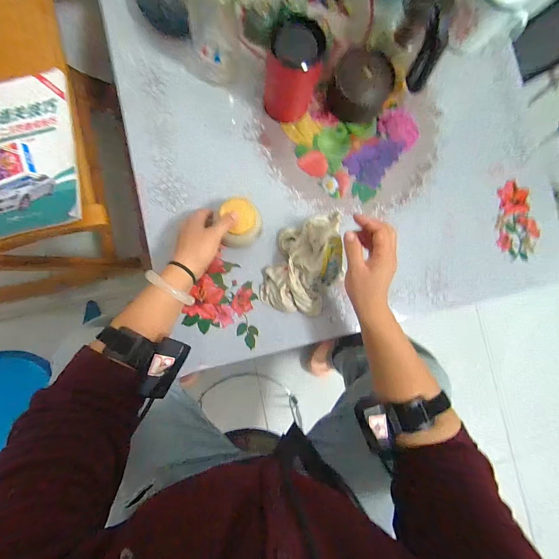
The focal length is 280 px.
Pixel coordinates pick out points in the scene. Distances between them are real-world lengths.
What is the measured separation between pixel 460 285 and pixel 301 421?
59.4 cm

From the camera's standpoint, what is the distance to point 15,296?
0.923 metres

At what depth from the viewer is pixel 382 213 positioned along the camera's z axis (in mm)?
520

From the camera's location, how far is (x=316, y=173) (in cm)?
51.2

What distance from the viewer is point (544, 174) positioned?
42.76 inches

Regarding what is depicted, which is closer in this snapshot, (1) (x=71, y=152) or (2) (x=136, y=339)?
(2) (x=136, y=339)

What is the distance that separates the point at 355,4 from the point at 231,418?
1.023 m

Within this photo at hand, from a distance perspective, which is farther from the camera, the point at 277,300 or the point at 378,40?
the point at 378,40

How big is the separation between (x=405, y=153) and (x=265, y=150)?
272 millimetres

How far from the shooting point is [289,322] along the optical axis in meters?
0.486

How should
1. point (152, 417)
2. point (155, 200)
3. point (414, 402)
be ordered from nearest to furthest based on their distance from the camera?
point (414, 402) → point (152, 417) → point (155, 200)

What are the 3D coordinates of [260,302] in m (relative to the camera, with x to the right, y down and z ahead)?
(-0.034, 0.040, 0.483)

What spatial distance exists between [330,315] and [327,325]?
19 millimetres

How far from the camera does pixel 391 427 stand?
13.98 inches

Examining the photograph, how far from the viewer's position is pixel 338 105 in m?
0.513

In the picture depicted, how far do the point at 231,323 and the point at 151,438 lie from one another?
20.3 centimetres

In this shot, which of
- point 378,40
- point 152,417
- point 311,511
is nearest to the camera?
point 311,511

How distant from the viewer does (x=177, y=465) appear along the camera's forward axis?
16.60 inches

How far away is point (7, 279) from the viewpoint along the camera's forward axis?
887 millimetres

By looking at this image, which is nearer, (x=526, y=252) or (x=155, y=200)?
(x=155, y=200)

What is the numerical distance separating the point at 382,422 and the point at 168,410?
0.317m

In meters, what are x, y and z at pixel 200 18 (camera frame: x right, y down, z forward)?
(-0.137, -0.451, 0.476)

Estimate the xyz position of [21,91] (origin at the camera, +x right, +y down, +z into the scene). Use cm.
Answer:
(-43.0, -31.3, 46.0)
